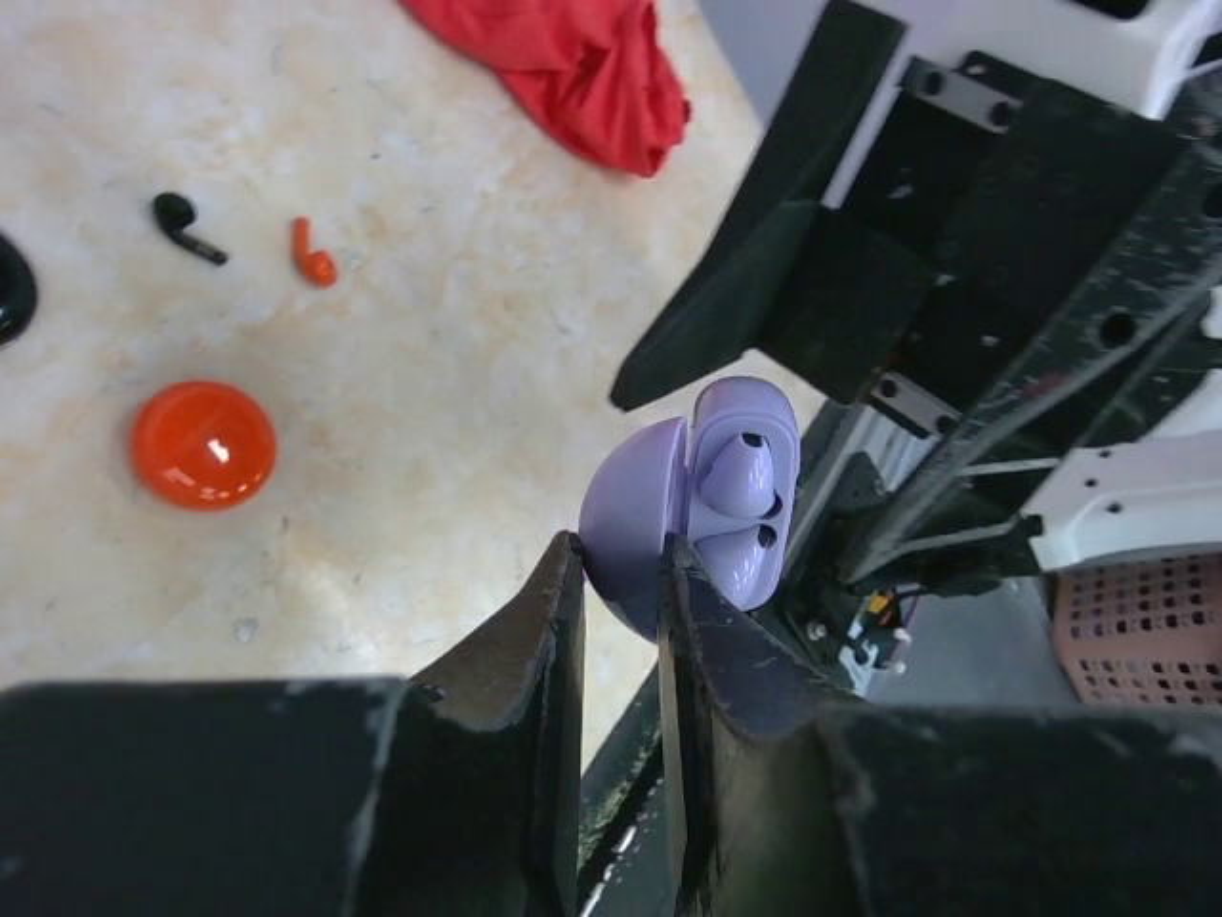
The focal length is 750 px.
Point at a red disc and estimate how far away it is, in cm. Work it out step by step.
Position in the image: (201, 440)
Endpoints: (205, 383), (205, 509)
Size in the image = 509 − 383 = 126 px
Physical size ≈ 4.7 cm
Distance = focal length × physical size / size in the image = 750 × 4.7 / 126 = 28.0 cm
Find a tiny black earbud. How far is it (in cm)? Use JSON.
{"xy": [172, 209], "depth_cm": 28.6}
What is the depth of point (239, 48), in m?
0.33
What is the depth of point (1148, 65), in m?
0.17
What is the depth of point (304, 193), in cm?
33.8
